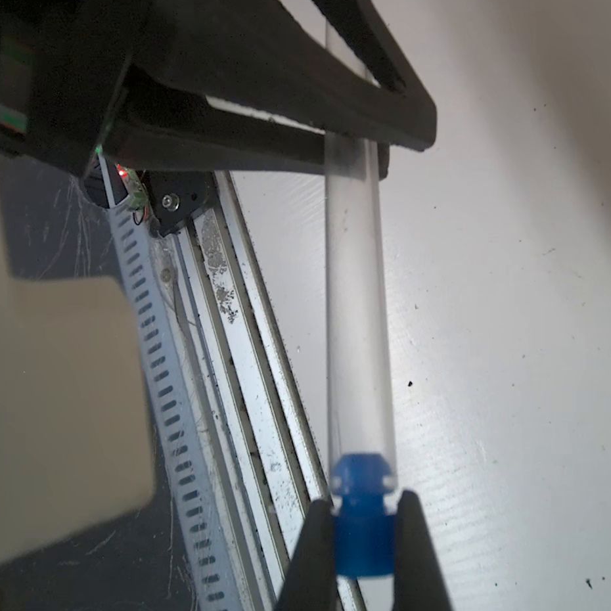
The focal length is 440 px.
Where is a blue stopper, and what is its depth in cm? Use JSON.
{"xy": [361, 470], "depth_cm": 9.3}
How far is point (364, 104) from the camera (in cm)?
11.2
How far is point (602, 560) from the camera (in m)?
0.221
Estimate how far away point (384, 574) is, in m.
0.085
